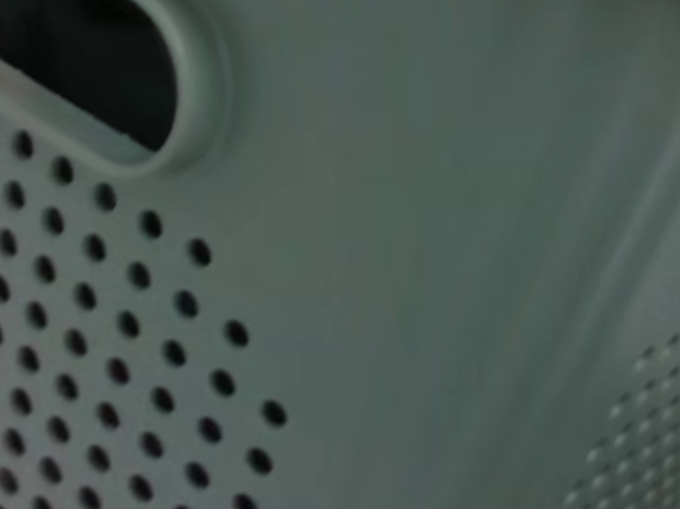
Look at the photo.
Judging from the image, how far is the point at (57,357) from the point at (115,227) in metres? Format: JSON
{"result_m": 0.032}
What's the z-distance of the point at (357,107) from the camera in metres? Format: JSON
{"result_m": 0.150}
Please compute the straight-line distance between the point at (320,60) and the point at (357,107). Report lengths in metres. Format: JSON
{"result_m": 0.009}
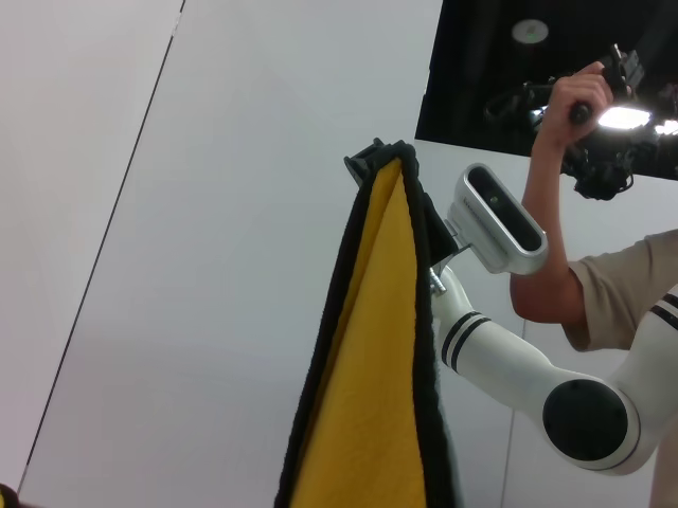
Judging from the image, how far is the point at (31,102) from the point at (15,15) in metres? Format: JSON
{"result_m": 0.089}
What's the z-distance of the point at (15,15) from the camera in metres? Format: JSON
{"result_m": 0.663}
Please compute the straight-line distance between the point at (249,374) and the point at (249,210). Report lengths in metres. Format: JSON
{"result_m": 0.235}
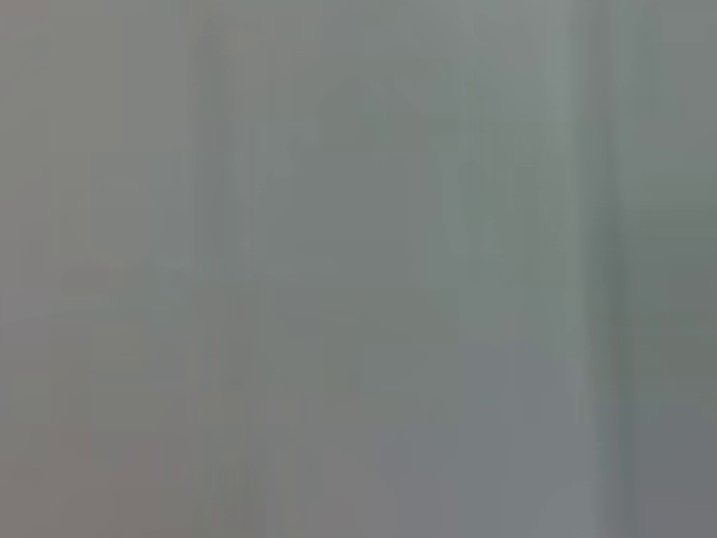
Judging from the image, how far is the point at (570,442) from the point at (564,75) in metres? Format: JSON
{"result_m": 0.197}
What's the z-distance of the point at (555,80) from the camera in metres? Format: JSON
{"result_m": 0.679}
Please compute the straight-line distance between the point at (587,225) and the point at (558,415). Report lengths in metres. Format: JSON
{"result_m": 0.104}
